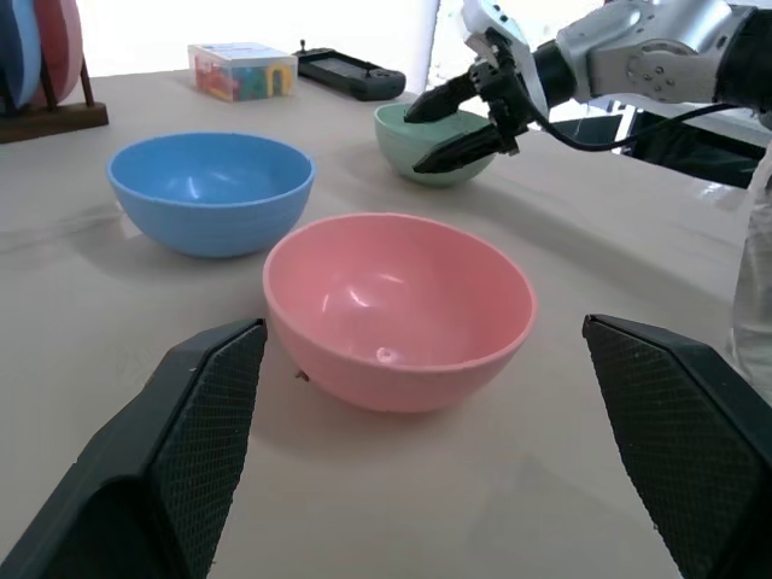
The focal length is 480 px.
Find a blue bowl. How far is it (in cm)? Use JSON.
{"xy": [208, 193], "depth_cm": 37.6}
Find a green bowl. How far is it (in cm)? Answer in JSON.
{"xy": [403, 141], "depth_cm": 44.0}
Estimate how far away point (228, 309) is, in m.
0.282
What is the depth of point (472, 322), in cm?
27.6
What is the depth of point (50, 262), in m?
0.306
